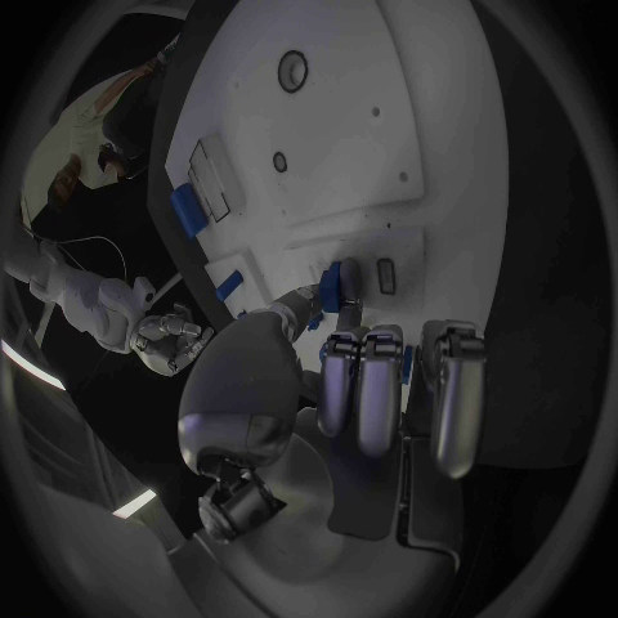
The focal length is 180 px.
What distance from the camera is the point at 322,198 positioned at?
0.110 meters

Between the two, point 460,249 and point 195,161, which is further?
point 195,161

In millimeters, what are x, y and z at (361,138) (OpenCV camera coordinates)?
(27, -74, 75)

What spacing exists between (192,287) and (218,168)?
537 mm

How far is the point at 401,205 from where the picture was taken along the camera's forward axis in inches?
3.57

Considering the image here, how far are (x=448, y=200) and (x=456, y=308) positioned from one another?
62 mm

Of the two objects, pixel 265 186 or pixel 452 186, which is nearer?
pixel 452 186

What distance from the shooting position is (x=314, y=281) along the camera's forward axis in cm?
16.0

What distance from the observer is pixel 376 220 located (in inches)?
4.15

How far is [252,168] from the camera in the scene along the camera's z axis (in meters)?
0.133

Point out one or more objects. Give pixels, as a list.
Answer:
- small blue plastic peg (330,290)

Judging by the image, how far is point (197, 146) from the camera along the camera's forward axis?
0.392ft

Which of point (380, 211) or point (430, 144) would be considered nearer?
point (430, 144)

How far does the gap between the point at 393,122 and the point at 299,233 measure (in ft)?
0.337

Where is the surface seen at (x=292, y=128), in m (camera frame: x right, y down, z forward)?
(-0.012, -0.094, 0.090)

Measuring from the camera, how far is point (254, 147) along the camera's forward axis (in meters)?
0.114

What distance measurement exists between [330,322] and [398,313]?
0.260ft

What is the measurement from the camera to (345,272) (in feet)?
0.392
